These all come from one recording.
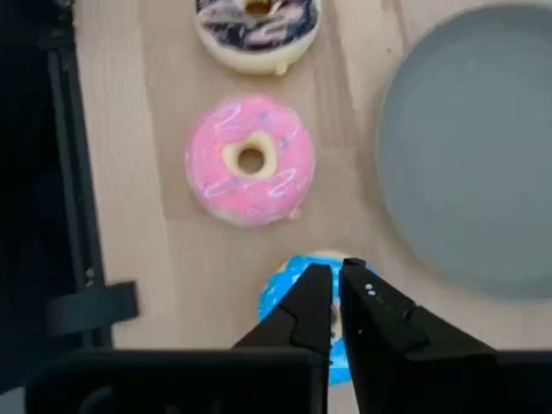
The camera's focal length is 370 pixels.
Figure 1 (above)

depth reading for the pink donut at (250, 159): 10 inches
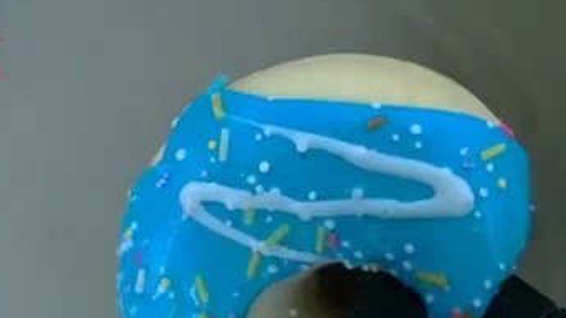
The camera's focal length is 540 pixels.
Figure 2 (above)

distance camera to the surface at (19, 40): 5 inches
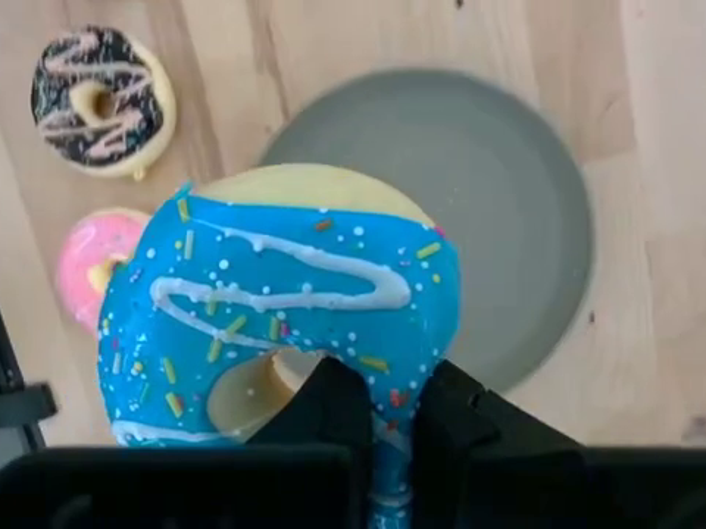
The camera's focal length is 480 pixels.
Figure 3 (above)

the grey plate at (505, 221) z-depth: 11 inches
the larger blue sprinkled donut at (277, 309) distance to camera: 3 inches
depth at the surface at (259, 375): 4 inches
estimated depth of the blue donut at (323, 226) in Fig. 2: 3 inches
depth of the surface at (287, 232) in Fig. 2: 3 inches
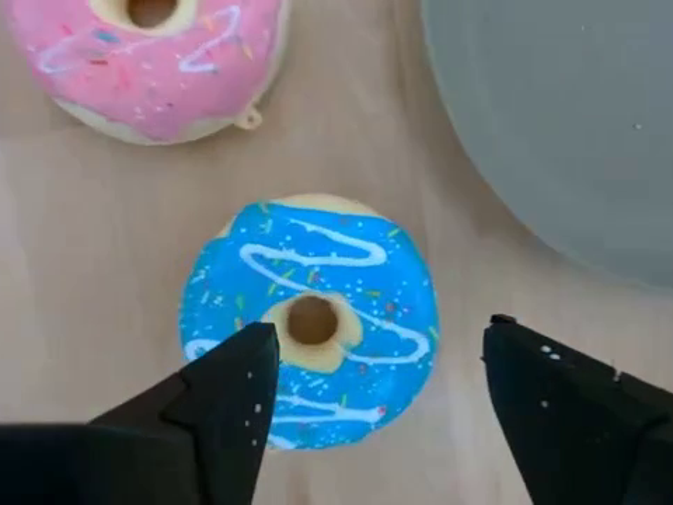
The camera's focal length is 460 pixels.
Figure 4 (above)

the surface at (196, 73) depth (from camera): 5 inches
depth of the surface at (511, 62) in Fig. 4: 6 inches
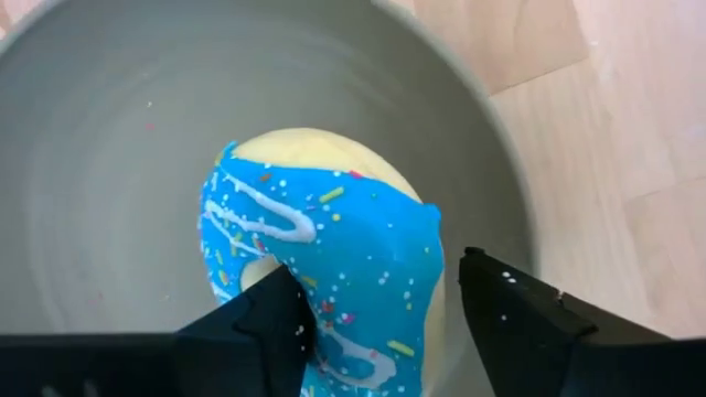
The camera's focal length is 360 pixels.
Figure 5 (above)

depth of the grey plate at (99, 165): 5 inches
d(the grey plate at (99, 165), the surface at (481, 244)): 6 inches
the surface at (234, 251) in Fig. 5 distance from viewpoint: 4 inches
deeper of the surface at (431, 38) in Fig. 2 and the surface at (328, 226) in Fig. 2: the surface at (431, 38) in Fig. 2
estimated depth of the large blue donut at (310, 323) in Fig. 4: 6 inches
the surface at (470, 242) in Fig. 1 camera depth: 10 inches
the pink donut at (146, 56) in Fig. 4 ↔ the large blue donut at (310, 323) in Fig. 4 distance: 4 inches
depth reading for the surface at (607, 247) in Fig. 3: 11 inches
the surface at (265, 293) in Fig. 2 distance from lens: 3 inches
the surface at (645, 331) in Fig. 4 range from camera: 7 inches
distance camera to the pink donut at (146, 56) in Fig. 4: 5 inches
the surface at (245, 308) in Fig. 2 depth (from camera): 3 inches
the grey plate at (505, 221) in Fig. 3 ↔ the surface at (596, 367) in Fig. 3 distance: 4 inches
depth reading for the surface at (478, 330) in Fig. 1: 10 inches
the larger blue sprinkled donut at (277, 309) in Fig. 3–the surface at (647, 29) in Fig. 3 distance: 11 inches
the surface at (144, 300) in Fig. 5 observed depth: 6 inches
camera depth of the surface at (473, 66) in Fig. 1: 10 inches
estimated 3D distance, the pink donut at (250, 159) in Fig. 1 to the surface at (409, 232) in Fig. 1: 5 inches
